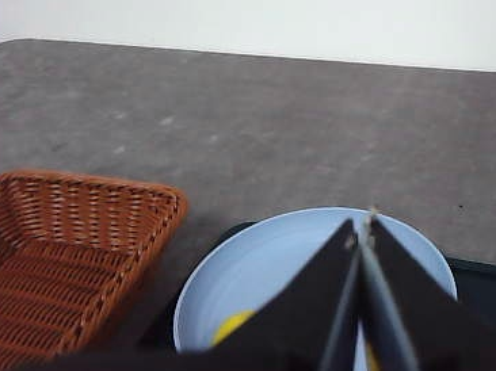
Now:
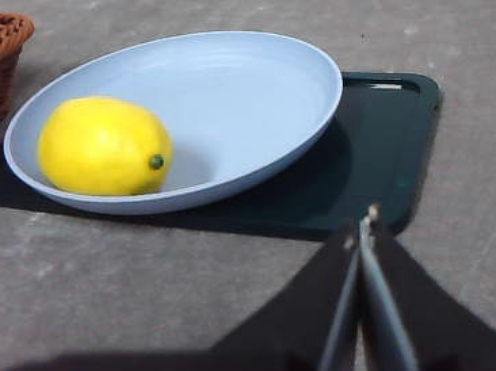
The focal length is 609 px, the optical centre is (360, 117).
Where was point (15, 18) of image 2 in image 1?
[172, 196]
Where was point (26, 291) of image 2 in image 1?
out of view
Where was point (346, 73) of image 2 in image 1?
[451, 261]
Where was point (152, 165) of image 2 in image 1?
out of view
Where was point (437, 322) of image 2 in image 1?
on the gripper
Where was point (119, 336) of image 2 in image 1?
out of view
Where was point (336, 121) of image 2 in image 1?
hidden
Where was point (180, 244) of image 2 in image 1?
out of view
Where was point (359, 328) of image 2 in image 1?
on the gripper
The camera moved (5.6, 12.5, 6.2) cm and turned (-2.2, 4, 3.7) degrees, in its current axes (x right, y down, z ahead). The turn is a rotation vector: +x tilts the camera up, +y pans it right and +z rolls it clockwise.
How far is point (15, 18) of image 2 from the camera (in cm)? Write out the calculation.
In image 1: (172, 196)
Lens distortion: small
With the camera's turn undone = (172, 196) rotated by (2.2, -4, -3.7) degrees = (130, 188)
Shift in y = 188 - 18 = 170 px
Pixels from centre = 188 - 117 = 71 px
Depth = (focal length * move down - pixels from centre * move ahead) / shift = (609 * 12.5 - 71 * 6.2) / 170 = (7612.5 - 440.2) / 170 = 7172.3 / 170 = 42.2 cm
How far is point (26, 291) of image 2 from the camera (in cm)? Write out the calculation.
In image 1: out of view, so can't triangulate
Estimated depth ~ 28.9 cm
